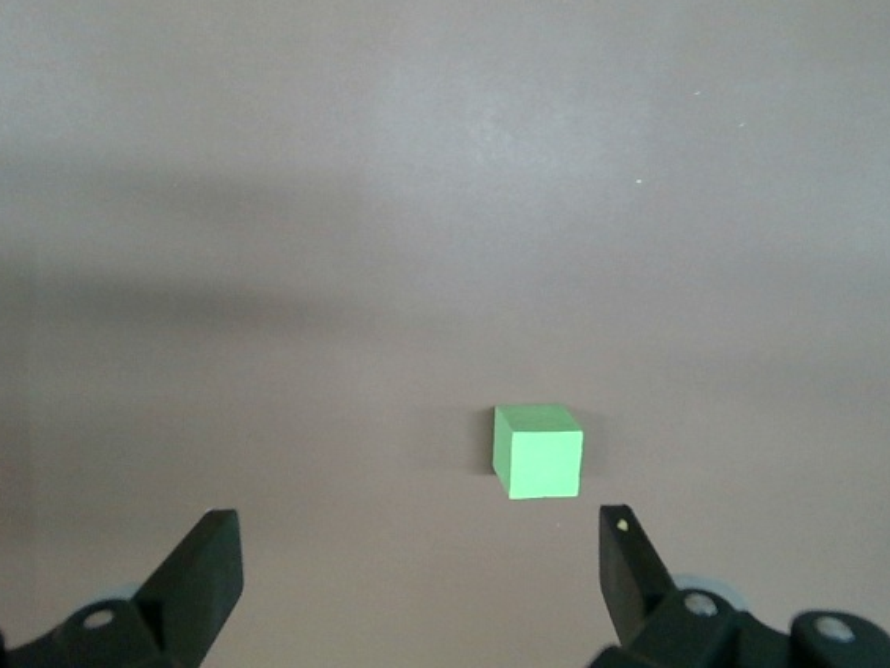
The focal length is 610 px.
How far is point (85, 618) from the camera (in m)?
0.102
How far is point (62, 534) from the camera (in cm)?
51.2
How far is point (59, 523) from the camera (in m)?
0.510
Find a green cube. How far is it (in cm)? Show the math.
Location: (537, 438)
Opposite edges: (537, 405), (537, 497)
Size in the image = 497 - 405 = 92 px
Real size ≈ 7.6 cm
Depth = focal length · real size / size in the image = 610 · 7.6 / 92 = 50.4 cm
